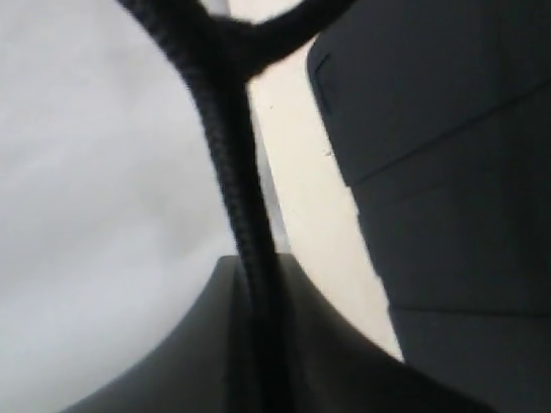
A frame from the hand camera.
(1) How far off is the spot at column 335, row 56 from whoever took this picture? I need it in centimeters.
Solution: 18cm
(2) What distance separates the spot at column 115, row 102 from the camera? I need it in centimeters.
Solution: 43cm
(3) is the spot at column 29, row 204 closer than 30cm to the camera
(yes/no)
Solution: No
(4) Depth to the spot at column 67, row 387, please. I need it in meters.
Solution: 0.42m
